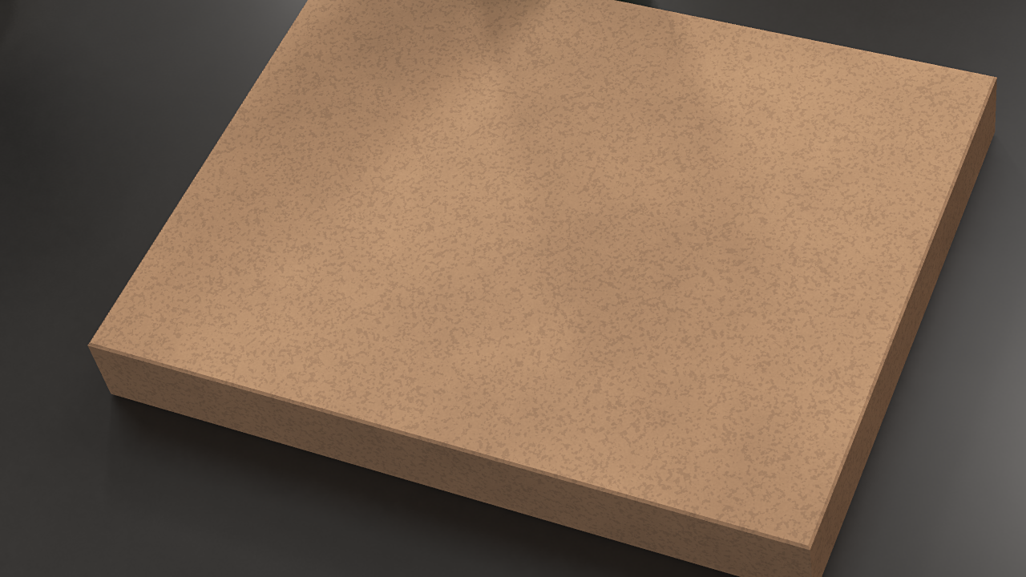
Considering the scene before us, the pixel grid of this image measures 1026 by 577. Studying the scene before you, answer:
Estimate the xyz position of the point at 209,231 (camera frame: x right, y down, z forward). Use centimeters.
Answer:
(-9.8, -1.9, 73.6)

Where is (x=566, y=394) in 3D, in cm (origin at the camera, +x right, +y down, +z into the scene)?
(1.6, 3.2, 67.6)

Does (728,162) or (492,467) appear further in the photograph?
(728,162)

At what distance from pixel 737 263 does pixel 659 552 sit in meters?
0.094

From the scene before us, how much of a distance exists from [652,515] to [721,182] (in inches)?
4.77

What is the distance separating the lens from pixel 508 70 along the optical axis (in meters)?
0.761

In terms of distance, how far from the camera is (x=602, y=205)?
0.719 m

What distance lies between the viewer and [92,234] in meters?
0.780

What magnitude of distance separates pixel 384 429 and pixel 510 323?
52 mm

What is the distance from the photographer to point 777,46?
2.463 feet

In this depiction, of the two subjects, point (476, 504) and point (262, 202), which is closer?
point (476, 504)

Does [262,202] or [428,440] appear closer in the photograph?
[428,440]

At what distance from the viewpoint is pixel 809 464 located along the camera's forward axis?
64.9cm

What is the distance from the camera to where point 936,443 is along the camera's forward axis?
0.680m

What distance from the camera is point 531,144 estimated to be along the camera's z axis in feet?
2.426

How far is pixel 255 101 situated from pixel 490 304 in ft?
0.412

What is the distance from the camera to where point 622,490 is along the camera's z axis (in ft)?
2.140

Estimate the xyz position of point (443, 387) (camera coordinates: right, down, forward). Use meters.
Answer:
(-0.021, 0.030, 0.684)

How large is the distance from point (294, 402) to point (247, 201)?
8.5cm

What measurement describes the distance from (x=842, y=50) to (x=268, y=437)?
8.87 inches

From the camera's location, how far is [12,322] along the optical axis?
761 mm
